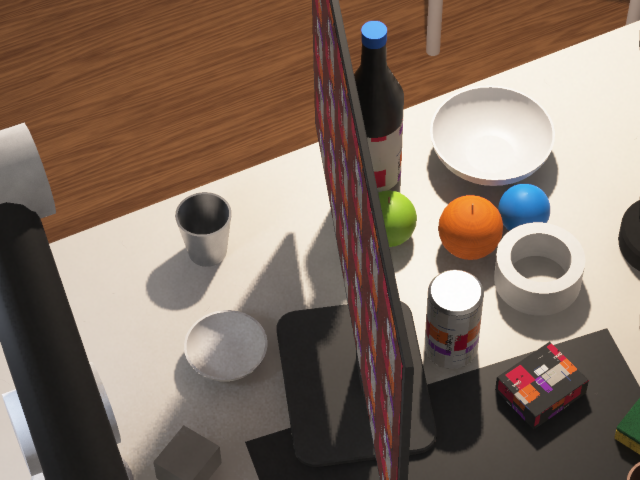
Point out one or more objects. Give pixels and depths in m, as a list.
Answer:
- cup [204, 227]: 2.122 m
- block [188, 457]: 1.897 m

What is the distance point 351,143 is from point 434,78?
164.2cm

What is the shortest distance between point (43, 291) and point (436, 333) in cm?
59.5

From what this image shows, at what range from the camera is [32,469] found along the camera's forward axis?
67.71 inches

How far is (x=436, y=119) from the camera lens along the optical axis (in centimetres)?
219.6

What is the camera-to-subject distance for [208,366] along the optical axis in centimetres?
201.2

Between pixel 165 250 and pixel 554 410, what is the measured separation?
0.541 m

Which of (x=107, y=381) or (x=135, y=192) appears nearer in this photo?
(x=107, y=381)

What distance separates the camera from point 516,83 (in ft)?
7.516

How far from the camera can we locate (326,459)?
1923 millimetres

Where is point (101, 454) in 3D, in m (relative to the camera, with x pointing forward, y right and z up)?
(1.488, -0.197, -0.194)

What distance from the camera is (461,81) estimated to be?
10.640 feet

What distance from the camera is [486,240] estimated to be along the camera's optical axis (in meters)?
2.058

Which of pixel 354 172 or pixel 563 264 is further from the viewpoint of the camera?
pixel 563 264

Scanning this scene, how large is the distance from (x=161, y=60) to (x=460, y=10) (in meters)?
0.617

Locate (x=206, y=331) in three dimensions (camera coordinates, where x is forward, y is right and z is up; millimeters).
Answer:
(2033, -140, -113)

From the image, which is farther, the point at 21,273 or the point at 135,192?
the point at 135,192

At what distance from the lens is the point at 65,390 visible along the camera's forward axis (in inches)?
58.79
